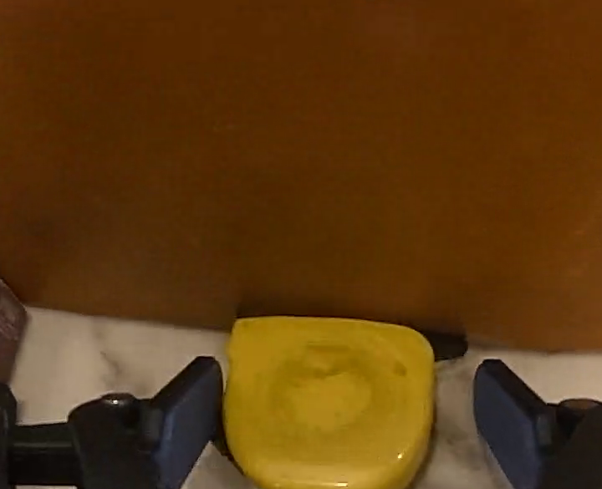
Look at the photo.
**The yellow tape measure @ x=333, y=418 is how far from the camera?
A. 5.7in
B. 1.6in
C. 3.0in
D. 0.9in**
A

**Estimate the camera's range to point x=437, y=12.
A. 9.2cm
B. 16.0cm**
A

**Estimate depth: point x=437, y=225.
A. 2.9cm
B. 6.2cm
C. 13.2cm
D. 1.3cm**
C

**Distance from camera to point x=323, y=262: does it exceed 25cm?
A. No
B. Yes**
A

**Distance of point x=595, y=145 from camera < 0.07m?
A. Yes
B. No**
B

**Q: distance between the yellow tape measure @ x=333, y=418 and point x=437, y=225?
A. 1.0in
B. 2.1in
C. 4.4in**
B

